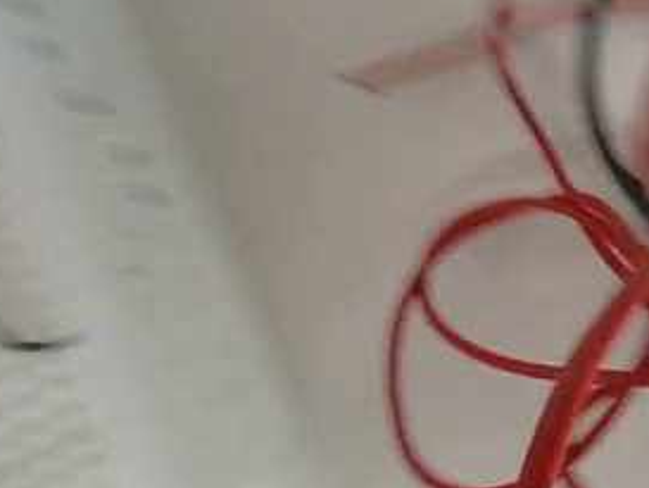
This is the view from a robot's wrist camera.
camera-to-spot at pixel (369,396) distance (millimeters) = 266
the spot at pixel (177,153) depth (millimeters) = 297
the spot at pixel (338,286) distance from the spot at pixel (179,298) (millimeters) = 51
